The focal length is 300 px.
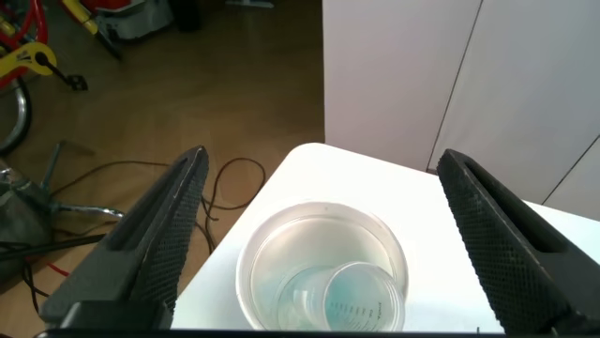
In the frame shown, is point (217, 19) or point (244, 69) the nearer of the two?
point (244, 69)

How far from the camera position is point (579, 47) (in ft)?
2.35

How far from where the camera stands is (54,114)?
74.80 inches

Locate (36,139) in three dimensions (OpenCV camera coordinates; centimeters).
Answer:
(-149.5, -16.5, 173.5)

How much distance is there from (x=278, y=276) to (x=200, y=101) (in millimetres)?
1848

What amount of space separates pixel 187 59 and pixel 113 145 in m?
0.95

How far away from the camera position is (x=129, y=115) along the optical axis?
5.925 ft

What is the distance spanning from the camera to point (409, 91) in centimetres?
93.6

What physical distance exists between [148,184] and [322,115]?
0.92 m

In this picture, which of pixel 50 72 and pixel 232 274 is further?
pixel 50 72

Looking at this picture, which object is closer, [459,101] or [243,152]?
[459,101]

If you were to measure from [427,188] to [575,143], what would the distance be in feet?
2.92

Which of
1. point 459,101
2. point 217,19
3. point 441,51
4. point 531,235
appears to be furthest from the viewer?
point 217,19

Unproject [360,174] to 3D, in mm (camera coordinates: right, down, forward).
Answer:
(63, 6, 290)

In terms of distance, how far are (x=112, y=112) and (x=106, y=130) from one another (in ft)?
0.61

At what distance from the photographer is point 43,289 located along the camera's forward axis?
1.04 m

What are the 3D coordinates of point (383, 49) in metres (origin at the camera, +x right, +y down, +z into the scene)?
(0.254, -0.336, 0.858)

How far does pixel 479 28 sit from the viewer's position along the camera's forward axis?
779 mm

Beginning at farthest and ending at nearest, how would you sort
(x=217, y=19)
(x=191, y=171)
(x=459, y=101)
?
(x=217, y=19) > (x=459, y=101) > (x=191, y=171)

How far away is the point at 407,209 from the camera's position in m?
0.26

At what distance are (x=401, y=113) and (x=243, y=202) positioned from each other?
2.291 feet

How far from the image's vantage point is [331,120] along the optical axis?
1.05 m

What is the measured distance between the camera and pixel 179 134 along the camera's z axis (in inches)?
64.13
